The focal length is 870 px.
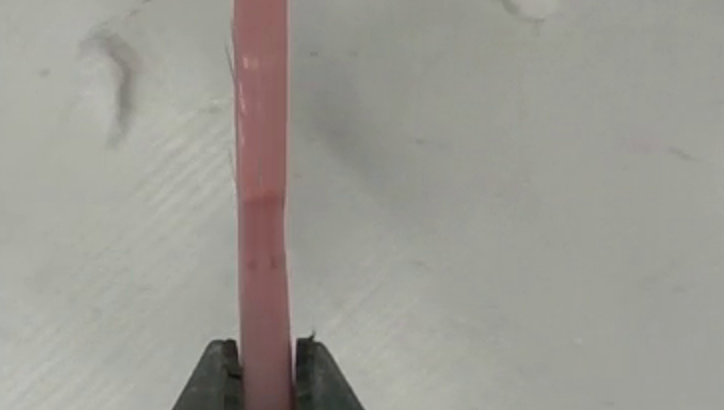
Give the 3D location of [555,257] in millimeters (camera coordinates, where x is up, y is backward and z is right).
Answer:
(-22, -377, 80)

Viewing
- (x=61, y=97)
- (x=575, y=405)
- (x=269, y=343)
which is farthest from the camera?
(x=575, y=405)

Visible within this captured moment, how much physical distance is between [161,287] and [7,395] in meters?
0.083

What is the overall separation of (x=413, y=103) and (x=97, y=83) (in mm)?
133

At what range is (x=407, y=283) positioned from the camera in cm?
37.1

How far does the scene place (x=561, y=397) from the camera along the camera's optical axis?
380mm

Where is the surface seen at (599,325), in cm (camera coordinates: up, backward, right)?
(-5.2, -38.0, 10.0)

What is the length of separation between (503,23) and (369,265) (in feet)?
0.378

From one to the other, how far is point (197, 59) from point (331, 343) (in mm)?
133

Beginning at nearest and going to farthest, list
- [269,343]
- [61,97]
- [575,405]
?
[269,343] < [61,97] < [575,405]

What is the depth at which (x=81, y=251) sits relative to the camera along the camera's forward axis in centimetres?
35.7

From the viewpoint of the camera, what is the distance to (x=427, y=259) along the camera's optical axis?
14.63 inches

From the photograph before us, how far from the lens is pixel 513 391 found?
1.239ft

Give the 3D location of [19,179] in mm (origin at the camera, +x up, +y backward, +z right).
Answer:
(11, -354, -147)

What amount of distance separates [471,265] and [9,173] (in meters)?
0.200

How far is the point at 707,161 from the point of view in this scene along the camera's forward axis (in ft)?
1.255

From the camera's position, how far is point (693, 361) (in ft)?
1.264

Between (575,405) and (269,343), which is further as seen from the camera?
(575,405)

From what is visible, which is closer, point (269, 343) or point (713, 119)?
point (269, 343)

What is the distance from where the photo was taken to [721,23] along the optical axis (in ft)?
1.248

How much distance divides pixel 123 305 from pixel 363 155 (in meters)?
0.121

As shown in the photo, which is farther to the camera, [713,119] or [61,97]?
[713,119]

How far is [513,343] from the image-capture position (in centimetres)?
37.7
